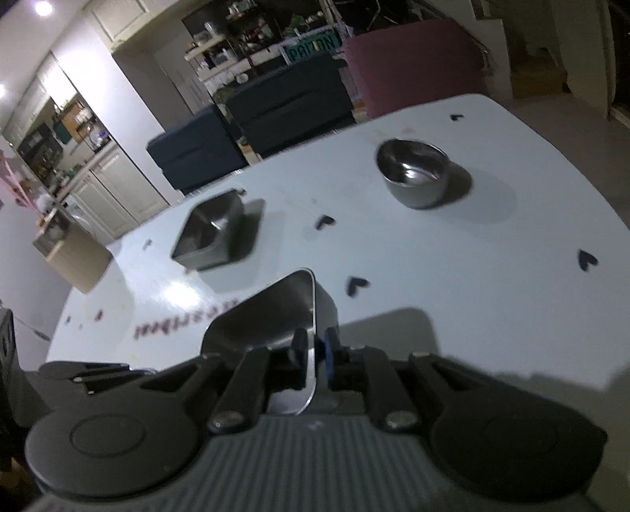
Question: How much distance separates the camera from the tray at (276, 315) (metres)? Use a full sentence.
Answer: Measured from the camera, the tray at (276, 315) is 0.200 metres away.

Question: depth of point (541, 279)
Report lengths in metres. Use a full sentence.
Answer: The camera is separated from point (541, 279) by 0.214 metres.

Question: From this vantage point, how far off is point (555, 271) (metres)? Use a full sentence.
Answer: The camera sees point (555, 271) at a depth of 0.211 metres.

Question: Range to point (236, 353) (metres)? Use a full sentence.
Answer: In this image, the depth of point (236, 353) is roughly 0.207 metres.

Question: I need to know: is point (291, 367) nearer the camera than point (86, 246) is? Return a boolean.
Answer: true

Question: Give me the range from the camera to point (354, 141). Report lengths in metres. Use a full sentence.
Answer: In this image, the depth of point (354, 141) is roughly 0.469 metres.

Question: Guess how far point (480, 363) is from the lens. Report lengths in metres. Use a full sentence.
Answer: The camera depth at point (480, 363) is 0.202 metres.

